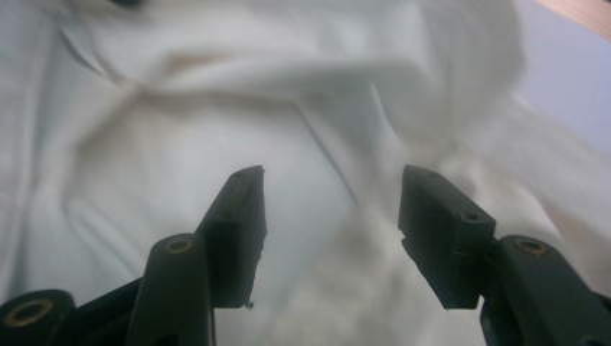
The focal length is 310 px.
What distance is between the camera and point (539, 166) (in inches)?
7.40

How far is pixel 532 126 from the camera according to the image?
0.199 m

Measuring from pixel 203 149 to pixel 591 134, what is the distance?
271 mm

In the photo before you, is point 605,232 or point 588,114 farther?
point 588,114

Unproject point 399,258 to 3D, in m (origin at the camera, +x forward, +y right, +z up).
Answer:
(0.158, 0.048, -0.044)

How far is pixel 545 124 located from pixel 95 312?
0.816ft

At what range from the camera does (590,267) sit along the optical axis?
0.164 meters

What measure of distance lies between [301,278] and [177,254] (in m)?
0.106

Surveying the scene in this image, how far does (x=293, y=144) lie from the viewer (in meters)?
0.187

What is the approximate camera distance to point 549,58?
0.835 feet

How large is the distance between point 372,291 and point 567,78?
0.787ft

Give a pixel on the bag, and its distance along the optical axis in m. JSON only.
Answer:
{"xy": [179, 108], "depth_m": 0.187}

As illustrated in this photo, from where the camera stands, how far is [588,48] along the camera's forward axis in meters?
0.265

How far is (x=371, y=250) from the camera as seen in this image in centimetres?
16.3

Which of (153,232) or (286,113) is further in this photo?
(286,113)

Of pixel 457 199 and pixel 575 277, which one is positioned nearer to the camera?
pixel 575 277

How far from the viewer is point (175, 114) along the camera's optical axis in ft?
0.611

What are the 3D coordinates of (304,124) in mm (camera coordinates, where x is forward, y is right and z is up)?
(192, 0, 29)
